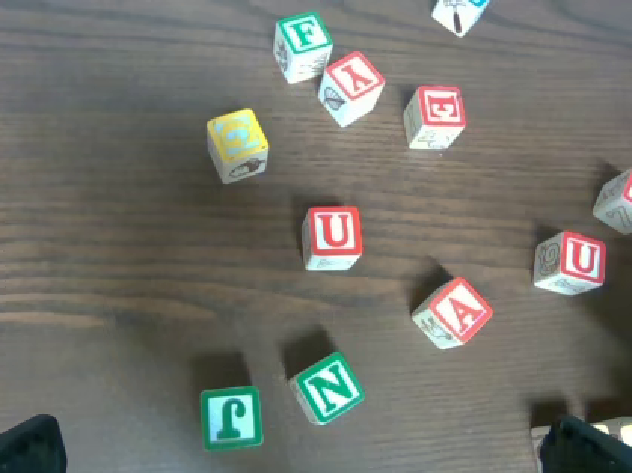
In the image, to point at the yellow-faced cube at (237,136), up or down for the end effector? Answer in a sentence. To point right at the yellow-faced cube at (237,136), the image-frame shift for the gripper is up.
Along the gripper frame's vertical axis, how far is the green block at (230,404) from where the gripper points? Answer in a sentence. The up/down offset of the green block at (230,404) from the tool axis, in the gripper's frame, is 100 millimetres down.
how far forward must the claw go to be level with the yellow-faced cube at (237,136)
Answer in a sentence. The forward distance from the fingertips along the approach axis to the yellow-faced cube at (237,136) is 231 millimetres.
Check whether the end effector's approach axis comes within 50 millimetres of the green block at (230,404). No.
